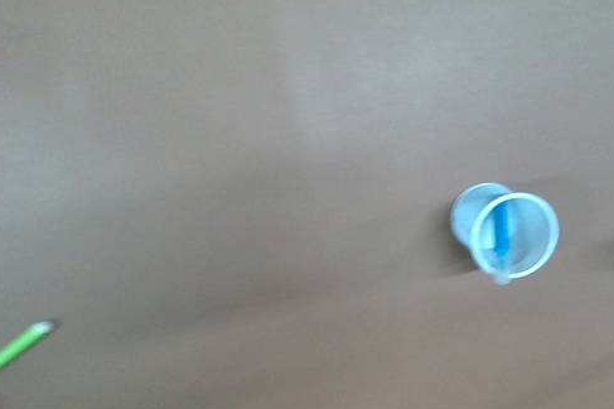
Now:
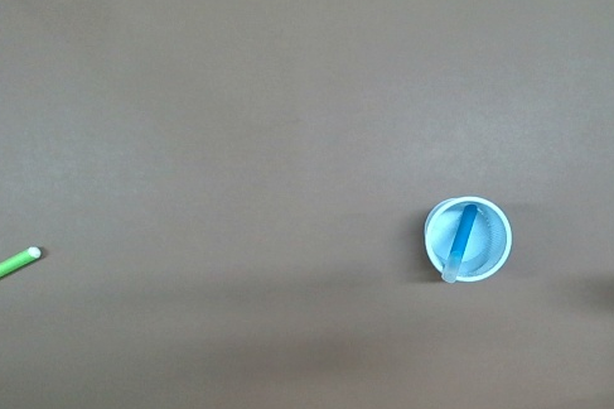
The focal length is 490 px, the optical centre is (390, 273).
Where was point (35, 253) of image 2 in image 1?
[46, 327]
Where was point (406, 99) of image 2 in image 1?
[414, 88]
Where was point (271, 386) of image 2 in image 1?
[325, 402]
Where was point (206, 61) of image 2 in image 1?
[183, 82]
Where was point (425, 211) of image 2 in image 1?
[451, 203]
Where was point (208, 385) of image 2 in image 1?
out of view
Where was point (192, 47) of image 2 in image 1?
[164, 69]
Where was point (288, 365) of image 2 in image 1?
[337, 379]
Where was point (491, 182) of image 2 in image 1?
[513, 161]
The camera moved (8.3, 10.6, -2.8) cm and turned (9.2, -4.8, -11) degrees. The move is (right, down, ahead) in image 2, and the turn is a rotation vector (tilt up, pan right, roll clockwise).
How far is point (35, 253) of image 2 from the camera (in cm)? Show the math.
Match in image 1: (46, 327)
Lens distortion: small
Corrected for the turn = (46, 327) rotated by (-9.2, 4.8, 11) degrees = (87, 342)
Shift in y = 342 − 253 = 89 px
Pixels from centre = 342 − 273 = 69 px
Depth = (focal length × move down − pixels from centre × move ahead) / shift = (490 × 10.6 − 69 × (-2.8)) / 89 = (5194 − (-193.2)) / 89 = 5387.2 / 89 = 60.5 cm
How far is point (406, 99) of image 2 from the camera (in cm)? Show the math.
Match in image 1: (414, 88)
Lens distortion: small
Corrected for the turn = (414, 88) rotated by (-9.2, 4.8, 11) degrees = (480, 183)
Shift in y = 183 − 99 = 84 px
Pixels from centre = 183 − 273 = -90 px
Depth = (focal length × move down − pixels from centre × move ahead) / shift = (490 × 10.6 − (-90) × (-2.8)) / 84 = (5194 − 252) / 84 = 4942 / 84 = 58.8 cm
